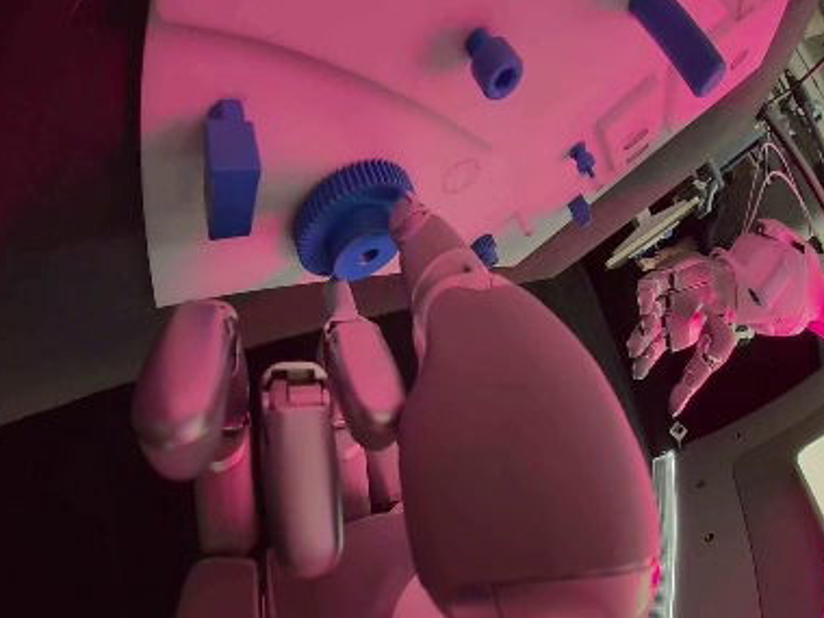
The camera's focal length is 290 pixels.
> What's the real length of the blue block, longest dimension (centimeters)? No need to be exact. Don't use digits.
three centimetres
